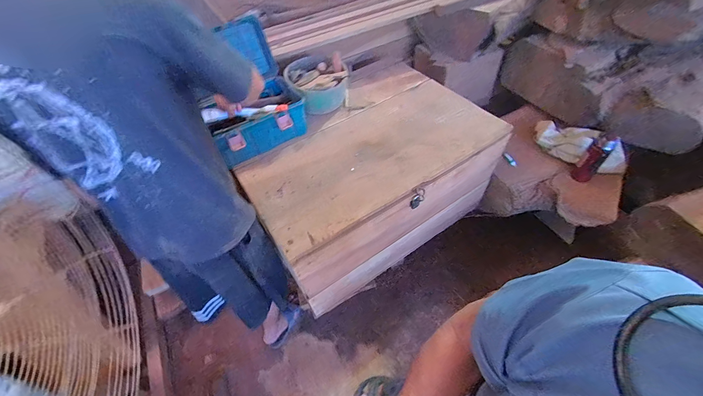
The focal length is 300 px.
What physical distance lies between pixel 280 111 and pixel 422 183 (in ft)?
1.88

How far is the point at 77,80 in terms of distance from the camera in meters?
0.50

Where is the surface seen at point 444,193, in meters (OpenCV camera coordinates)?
(0.379, -0.018, 1.210)

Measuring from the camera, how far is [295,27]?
191.0cm

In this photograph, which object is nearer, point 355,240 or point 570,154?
point 355,240

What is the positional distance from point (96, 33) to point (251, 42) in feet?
2.33

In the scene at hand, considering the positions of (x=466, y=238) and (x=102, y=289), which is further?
(x=466, y=238)

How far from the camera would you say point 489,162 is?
4.303 feet

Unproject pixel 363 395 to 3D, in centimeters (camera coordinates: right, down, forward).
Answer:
(5.2, 82.8, 125.1)

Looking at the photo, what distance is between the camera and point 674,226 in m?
1.11

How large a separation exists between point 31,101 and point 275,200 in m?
0.62

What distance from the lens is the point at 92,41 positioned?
52.1 cm

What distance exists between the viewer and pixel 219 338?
57.48 inches

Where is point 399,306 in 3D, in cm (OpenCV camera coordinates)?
(24.7, 55.1, 151.7)

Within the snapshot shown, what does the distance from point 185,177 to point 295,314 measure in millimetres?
1005

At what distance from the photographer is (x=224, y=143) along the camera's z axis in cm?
104.5

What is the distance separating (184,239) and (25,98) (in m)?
0.40

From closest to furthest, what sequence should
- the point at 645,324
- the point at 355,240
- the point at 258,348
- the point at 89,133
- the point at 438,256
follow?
the point at 645,324 → the point at 89,133 → the point at 355,240 → the point at 258,348 → the point at 438,256

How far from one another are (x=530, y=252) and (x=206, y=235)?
65.63 inches

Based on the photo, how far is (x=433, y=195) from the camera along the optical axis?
3.780 ft

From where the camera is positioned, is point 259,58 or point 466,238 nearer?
point 259,58

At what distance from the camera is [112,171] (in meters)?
0.61

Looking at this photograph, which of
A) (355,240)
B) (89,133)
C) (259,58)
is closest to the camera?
(89,133)
